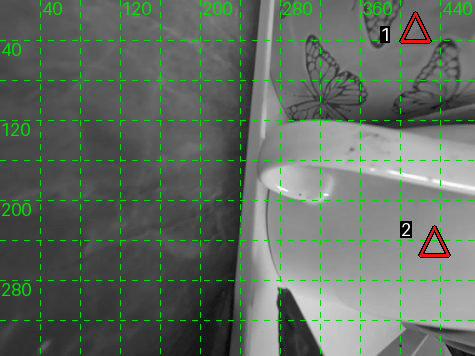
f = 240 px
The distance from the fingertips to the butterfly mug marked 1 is 4in.
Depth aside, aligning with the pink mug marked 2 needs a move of 2in right and 1in up.
